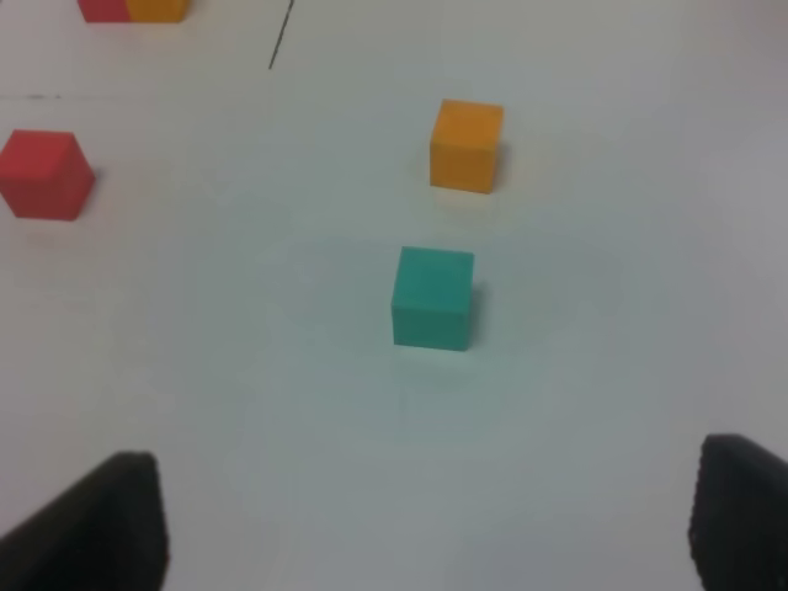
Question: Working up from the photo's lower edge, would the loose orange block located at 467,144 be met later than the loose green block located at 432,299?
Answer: yes

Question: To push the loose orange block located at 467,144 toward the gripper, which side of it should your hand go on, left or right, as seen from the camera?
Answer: right

